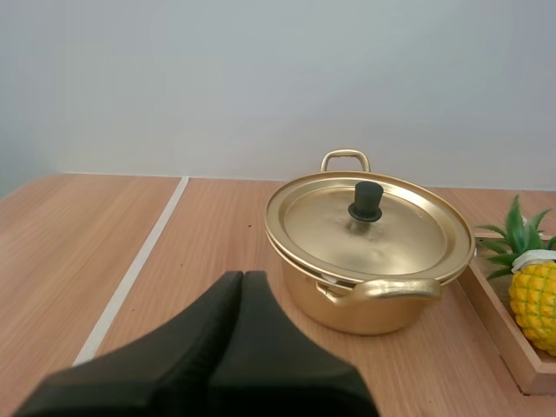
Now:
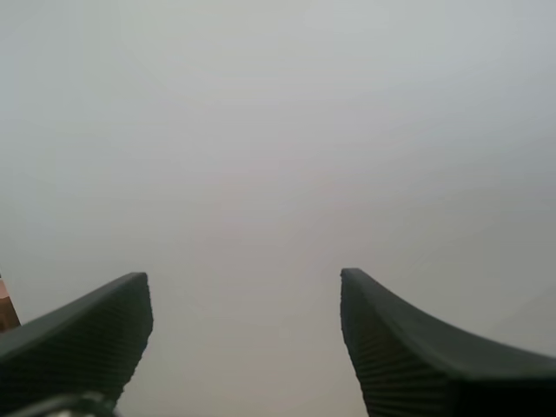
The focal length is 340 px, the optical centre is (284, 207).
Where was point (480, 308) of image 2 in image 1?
out of view
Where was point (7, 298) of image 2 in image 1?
out of view
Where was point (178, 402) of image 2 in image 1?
[79, 71]
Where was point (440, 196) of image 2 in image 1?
out of view
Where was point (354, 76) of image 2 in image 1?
out of view
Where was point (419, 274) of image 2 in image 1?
out of view
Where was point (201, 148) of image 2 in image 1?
out of view
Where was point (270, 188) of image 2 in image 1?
out of view
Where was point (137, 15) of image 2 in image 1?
out of view
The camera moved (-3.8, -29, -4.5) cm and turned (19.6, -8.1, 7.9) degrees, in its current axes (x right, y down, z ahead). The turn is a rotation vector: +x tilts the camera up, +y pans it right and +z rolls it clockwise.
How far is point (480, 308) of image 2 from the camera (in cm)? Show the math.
Match in image 1: out of view, so can't triangulate
Depth ≈ 44.1 cm
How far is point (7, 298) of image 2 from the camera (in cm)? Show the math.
Match in image 1: out of view, so can't triangulate
Depth ≈ 52.7 cm
